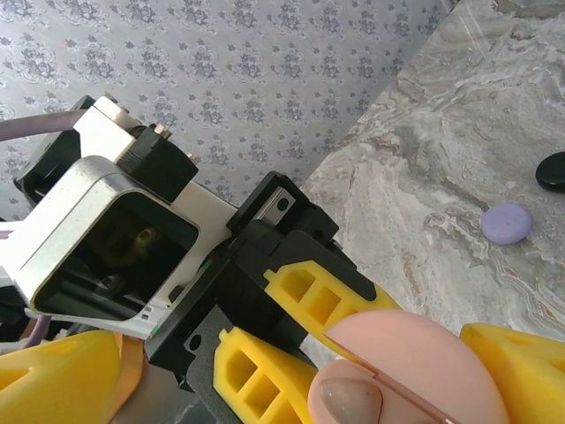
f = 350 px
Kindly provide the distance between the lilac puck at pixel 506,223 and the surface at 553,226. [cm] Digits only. 4.3
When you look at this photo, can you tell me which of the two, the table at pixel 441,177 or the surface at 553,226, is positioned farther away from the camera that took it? table at pixel 441,177
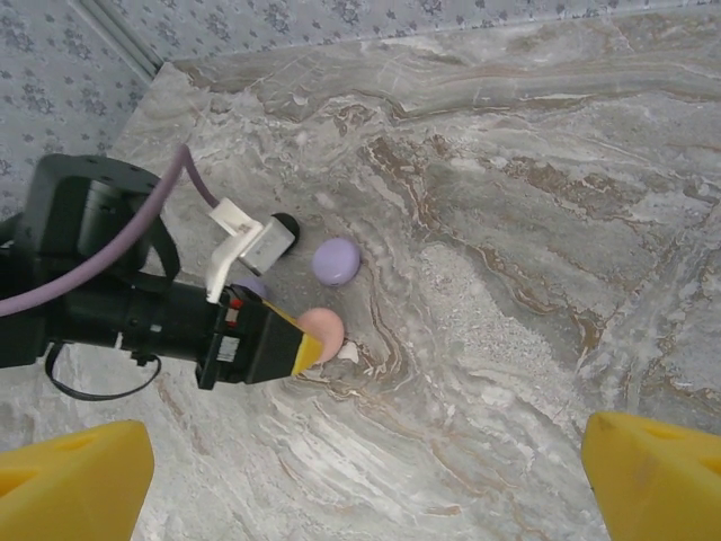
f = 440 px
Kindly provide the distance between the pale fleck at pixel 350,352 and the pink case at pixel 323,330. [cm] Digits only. 3.4
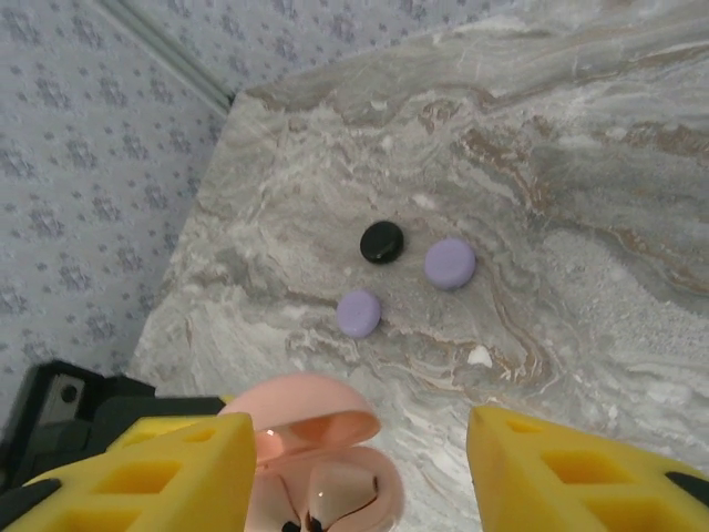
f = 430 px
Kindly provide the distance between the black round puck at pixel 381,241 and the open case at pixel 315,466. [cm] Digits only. 36.0
